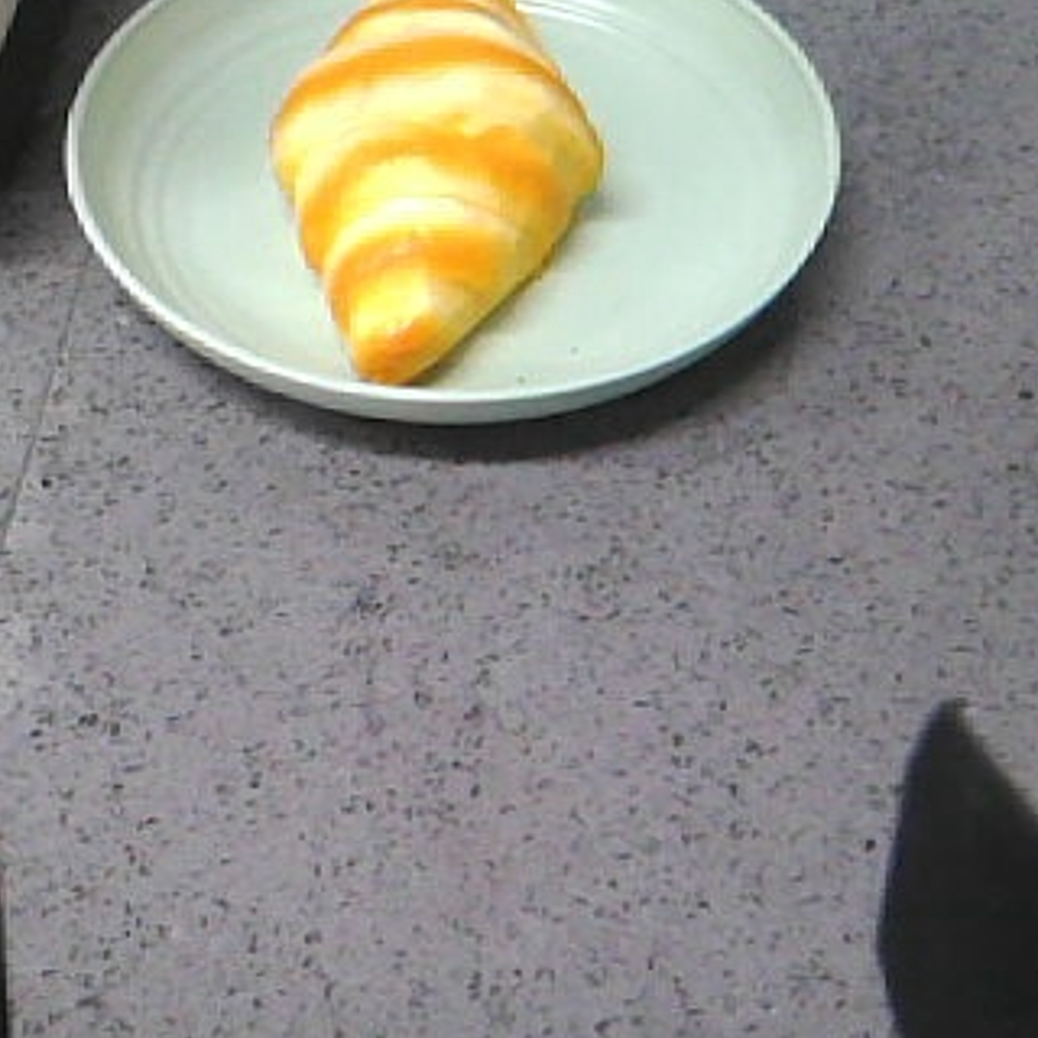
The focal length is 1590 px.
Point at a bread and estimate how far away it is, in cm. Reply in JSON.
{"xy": [436, 154], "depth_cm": 37.7}
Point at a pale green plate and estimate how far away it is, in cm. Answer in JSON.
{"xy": [705, 218], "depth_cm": 41.8}
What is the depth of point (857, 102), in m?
0.46
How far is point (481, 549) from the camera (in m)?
0.36
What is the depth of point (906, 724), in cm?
32.8
